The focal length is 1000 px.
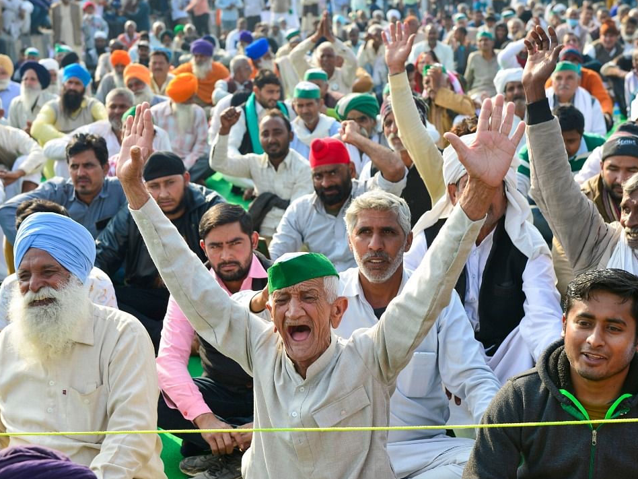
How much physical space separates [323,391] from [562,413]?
0.67 metres

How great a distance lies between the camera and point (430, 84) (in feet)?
29.9

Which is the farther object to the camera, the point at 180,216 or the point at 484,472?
the point at 180,216

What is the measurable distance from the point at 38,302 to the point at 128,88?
8.09 metres

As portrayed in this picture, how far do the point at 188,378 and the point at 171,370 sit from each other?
0.09 meters

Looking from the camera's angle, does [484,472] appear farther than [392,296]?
No

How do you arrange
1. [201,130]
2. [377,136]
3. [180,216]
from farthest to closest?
[201,130] > [377,136] > [180,216]

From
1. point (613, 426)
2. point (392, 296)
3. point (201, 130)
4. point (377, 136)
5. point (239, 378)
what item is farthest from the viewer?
point (201, 130)

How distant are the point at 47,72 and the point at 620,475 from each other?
9.50 meters

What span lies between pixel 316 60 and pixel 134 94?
242 centimetres

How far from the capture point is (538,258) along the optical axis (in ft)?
12.6

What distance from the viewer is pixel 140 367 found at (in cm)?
320

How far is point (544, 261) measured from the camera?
3.83m

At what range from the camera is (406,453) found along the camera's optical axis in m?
3.51

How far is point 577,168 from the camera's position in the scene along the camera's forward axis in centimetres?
622

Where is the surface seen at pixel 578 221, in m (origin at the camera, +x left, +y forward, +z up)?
(-1.00, 3.90, 0.07)

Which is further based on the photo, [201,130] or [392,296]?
[201,130]

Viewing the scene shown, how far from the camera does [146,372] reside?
3211 mm

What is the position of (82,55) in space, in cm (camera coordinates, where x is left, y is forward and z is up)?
(483, 2039, 375)

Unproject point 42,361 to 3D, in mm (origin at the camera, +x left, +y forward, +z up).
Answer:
(888, 3210, -392)

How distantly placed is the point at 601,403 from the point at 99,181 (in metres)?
3.92

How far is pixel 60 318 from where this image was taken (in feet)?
10.4

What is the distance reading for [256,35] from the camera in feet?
58.0
